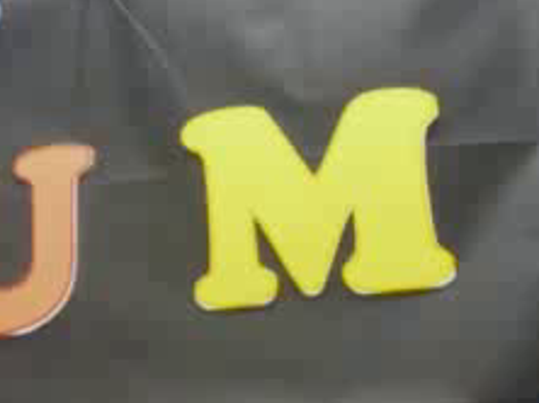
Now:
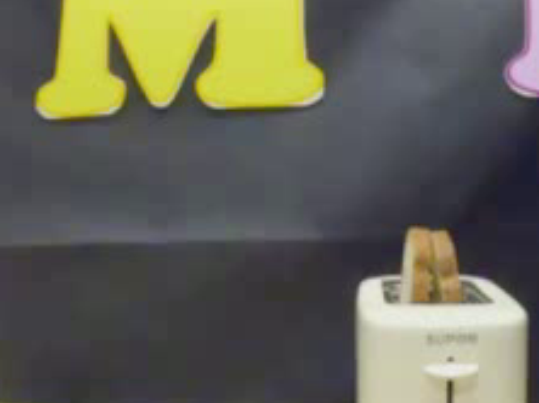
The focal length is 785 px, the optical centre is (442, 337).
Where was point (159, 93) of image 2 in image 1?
[309, 283]
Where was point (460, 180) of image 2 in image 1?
out of view
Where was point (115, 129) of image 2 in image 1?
[272, 317]
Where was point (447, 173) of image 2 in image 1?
out of view
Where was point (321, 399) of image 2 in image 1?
out of view
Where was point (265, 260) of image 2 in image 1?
out of view
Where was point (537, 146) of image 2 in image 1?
out of view
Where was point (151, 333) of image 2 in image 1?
out of view
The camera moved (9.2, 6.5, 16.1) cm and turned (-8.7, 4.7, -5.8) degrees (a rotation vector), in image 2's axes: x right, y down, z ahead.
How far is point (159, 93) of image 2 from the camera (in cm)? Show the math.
Same point in image 1: (309, 283)
Lens distortion: too large to triangulate
Depth by eye ≈ 84.5 cm
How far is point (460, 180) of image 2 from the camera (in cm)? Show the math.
Same point in image 1: out of view, so can't triangulate
Depth by eye ≈ 91.1 cm
